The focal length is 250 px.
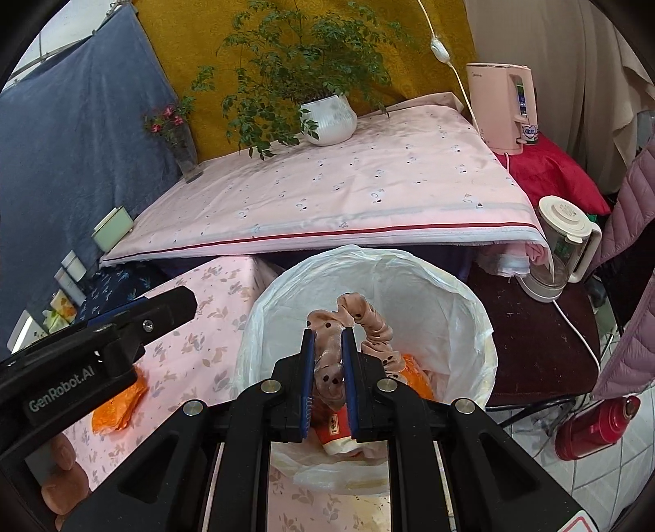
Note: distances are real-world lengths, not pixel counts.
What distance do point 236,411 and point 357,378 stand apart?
41 millimetres

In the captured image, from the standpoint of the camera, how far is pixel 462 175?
34.1 centimetres

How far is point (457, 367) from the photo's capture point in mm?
220

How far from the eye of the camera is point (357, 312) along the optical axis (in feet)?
0.408

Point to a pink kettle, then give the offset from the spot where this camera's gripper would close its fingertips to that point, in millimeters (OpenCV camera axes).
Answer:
(501, 106), offset (408, -437, 265)

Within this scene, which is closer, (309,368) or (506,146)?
(309,368)

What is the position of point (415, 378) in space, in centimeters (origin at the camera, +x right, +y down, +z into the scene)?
(13.7, 16.3, 36.1)

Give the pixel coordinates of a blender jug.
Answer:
(561, 249)

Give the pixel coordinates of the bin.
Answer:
(470, 303)

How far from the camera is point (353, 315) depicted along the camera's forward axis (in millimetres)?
124

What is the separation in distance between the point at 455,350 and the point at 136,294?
3.131 ft

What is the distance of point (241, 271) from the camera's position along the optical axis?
0.390 m

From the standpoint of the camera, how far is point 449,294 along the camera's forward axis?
9.34 inches

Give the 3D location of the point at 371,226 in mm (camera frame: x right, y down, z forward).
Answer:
(53, -60, 312)

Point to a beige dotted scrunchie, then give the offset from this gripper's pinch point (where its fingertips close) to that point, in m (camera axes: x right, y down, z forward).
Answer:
[367, 323], offset (0.018, -0.012, -0.005)

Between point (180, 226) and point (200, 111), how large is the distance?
75.9 centimetres

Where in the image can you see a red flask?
(597, 426)

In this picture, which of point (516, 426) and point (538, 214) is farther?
point (516, 426)

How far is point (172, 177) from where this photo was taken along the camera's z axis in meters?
1.088

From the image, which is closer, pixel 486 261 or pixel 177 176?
pixel 486 261

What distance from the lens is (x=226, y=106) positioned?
502mm

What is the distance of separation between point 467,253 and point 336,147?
16.47 inches
